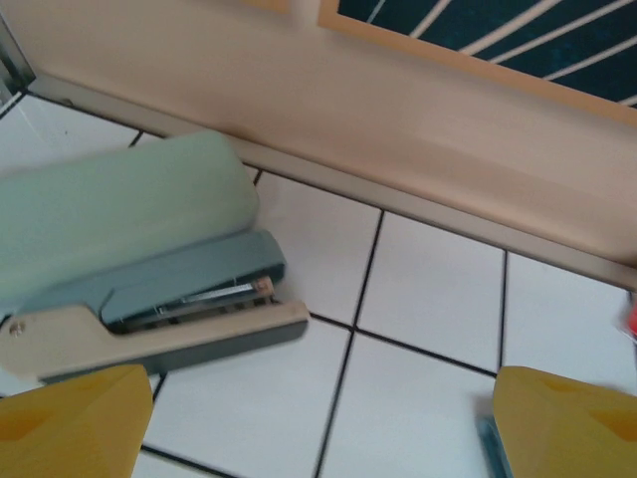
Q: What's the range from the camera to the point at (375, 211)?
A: 30.2 centimetres.
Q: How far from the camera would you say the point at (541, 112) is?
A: 24.3 centimetres.
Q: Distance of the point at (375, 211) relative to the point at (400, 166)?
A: 4.3 centimetres.
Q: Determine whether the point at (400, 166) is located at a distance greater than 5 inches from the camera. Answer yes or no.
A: Yes.
